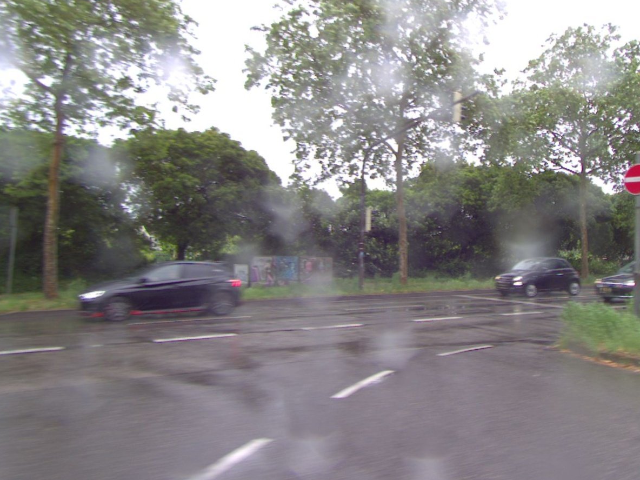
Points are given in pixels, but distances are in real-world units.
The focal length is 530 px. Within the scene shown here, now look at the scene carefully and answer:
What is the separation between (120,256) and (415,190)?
50.9 ft

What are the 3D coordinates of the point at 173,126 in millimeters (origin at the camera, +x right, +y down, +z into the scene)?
(-5932, -4485, 22583)

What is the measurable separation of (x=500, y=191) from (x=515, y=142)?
331cm

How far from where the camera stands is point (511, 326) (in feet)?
36.4

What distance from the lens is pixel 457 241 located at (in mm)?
33501

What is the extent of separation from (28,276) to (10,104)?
23.4 feet

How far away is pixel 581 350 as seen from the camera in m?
8.26

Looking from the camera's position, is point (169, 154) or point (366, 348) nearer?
point (169, 154)

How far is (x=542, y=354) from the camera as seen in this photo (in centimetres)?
795

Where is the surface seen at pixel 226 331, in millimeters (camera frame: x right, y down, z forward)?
(-1789, 1701, 10495)

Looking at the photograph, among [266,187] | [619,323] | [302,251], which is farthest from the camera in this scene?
[302,251]

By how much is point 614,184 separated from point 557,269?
203 cm

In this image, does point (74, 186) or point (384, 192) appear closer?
point (74, 186)

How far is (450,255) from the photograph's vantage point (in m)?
31.3

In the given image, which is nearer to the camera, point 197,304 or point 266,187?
point 197,304

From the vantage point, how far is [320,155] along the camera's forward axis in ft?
70.5

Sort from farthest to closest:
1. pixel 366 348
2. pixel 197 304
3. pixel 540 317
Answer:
1. pixel 366 348
2. pixel 197 304
3. pixel 540 317

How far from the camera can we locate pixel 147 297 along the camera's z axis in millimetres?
13821

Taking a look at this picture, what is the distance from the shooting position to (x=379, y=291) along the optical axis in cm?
1981

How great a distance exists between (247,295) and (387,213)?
15754mm

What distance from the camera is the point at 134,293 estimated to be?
44.8ft

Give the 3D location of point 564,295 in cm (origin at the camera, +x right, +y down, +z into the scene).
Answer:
(520, 114, 1090)

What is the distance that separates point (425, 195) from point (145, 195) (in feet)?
46.7
